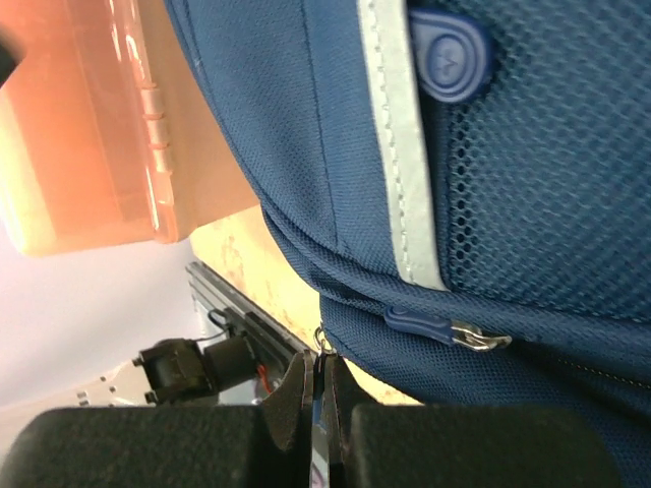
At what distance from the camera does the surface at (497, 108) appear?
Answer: It's 9.8 cm away.
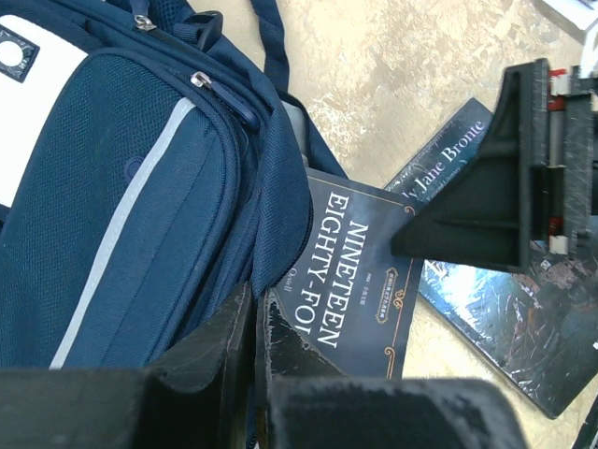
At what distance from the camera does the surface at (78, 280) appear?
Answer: It's 21.8 cm away.
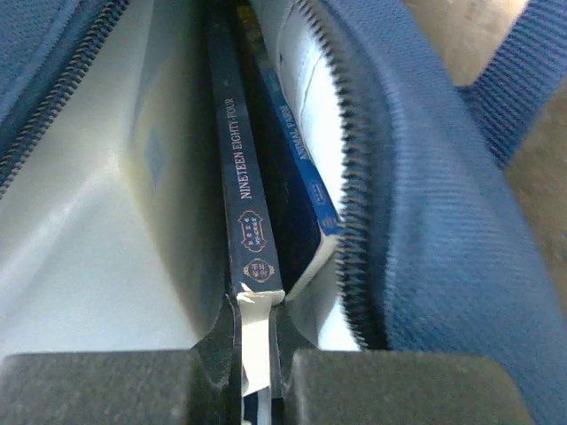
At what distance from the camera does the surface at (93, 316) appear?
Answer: It's 12.4 cm away.
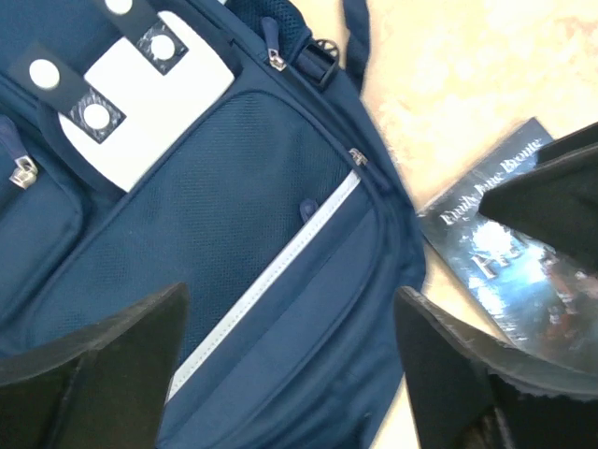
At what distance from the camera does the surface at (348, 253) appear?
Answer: It's 27.6 cm away.
